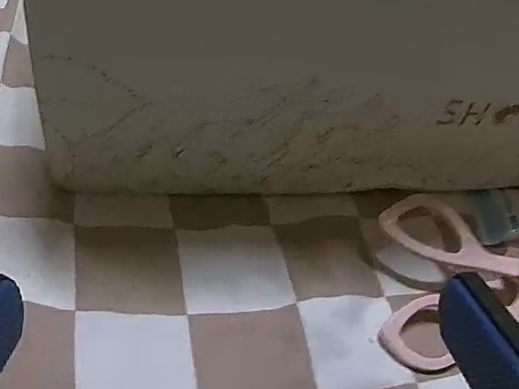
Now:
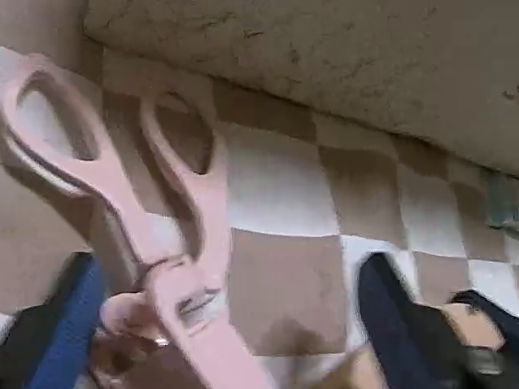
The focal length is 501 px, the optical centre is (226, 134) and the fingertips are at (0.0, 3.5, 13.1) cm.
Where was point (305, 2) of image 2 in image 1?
[199, 116]
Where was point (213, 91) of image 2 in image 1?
[170, 206]
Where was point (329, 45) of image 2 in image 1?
[241, 142]
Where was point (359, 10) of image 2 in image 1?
[251, 106]
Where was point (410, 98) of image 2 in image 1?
[347, 158]
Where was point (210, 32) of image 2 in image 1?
[146, 160]
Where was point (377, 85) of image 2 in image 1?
[308, 159]
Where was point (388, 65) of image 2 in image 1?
[307, 139]
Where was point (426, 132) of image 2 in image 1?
[386, 180]
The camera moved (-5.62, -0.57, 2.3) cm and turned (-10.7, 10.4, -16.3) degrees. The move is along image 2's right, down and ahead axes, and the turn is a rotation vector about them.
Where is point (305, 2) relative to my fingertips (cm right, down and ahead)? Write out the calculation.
Same point in image 1: (199, 116)
Lens distortion: small
With the camera's turn undone = (199, 116) rotated by (10.7, -10.4, 16.3) degrees = (125, -1)
Parallax in x = 125 - 305 = -180 px
Pixels from centre = 125 - 226 = -101 px
Depth = (focal length × move right - pixels from centre × move ahead) / parallax = (501 × (-5.62) - (-101) × 2.3) / (-180) = (-2815.62 - (-232.3)) / (-180) = -2583.32 / (-180) = 14.4 cm
Right of the camera ≈ 2.4 cm
Down from the camera ≈ -3.9 cm
From the fingertips = (right, down, depth) - fingertips = (2.4, -3.9, 14.4) - (0.0, 3.5, 13.1) = (2.4, -7.4, 1.3) cm
Is that point where the fingertips would close? no
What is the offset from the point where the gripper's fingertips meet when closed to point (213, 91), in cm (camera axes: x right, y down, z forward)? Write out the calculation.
Same point in image 1: (170, 206)
Lens distortion: small
With the camera's turn undone = (170, 206) rotated by (10.7, -10.4, 16.3) degrees = (71, 81)
Parallax in x = 71 - 213 = -142 px
Pixels from centre = 71 - 226 = -155 px
Depth = (focal length × move right - pixels from centre × move ahead) / parallax = (501 × (-5.62) - (-155) × 2.3) / (-142) = (-2815.62 - (-356.5)) / (-142) = -2459.12 / (-142) = 17.3 cm
Right of the camera = (x - centre x) × depth / focal length = (213 - 226) × 17.3 / 501 = -0.4 cm
Down from the camera = (y - centre y) × depth / focal length = (91 - 134) × 17.3 / 501 = -1.5 cm
From the fingertips = (right, down, depth) - fingertips = (-0.4, -1.5, 17.3) - (0.0, 3.5, 13.1) = (-0.4, -5.0, 4.2) cm
Is that point where the fingertips would close? no
